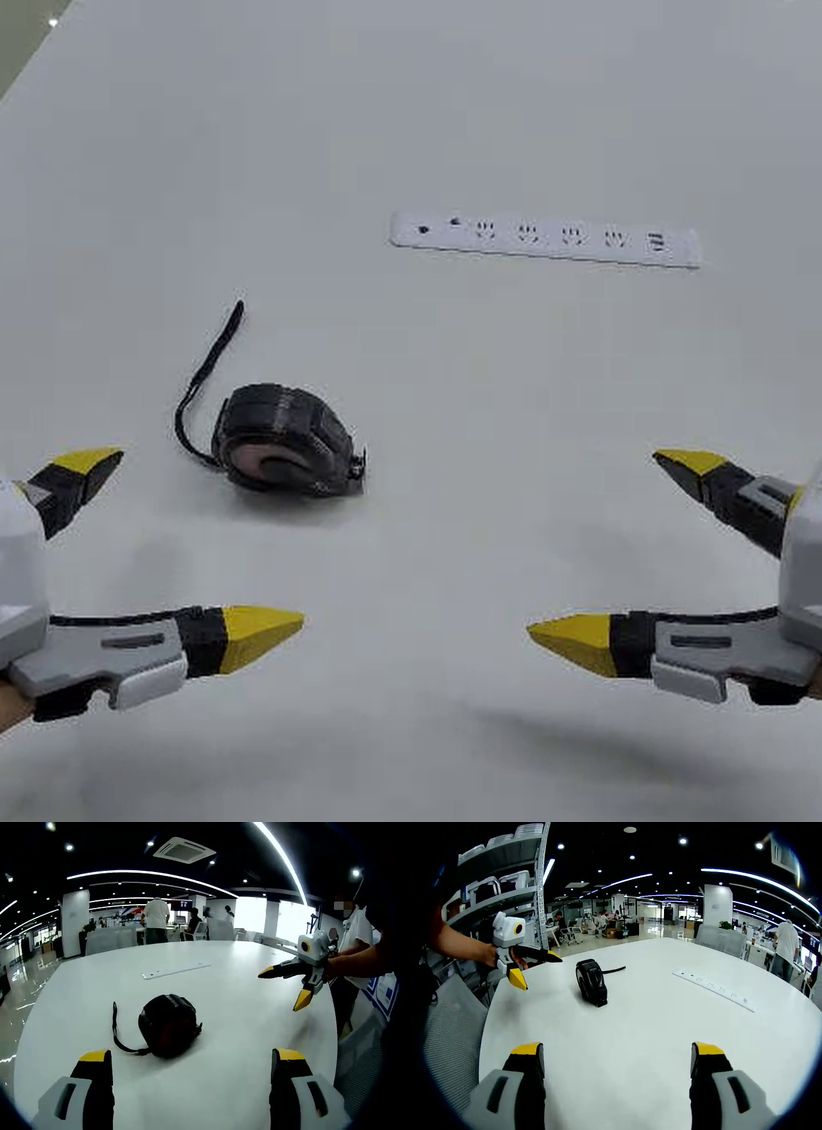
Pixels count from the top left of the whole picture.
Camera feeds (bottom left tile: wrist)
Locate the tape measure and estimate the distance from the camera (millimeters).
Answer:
[168, 1024], 166 millimeters

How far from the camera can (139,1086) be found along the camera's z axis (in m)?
0.133

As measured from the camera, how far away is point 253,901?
500.5cm

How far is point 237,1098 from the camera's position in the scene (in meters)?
0.128

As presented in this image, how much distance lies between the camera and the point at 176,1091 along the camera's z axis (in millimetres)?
137

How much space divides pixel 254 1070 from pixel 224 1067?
0.166 feet

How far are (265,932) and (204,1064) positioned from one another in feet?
19.494

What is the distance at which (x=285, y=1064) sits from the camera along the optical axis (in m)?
0.067

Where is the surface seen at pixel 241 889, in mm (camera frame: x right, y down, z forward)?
(1959, -4292, 4816)

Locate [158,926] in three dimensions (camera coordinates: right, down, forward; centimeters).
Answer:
(-82.0, -120.3, 257.1)

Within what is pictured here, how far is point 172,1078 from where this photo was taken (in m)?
0.154

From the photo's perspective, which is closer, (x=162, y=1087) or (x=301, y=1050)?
(x=162, y=1087)

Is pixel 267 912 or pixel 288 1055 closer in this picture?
pixel 288 1055

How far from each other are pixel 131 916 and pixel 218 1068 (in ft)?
20.993

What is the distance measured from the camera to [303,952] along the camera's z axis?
241 millimetres

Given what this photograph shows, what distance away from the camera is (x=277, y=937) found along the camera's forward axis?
456.0 centimetres

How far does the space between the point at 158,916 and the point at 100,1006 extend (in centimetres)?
273.0
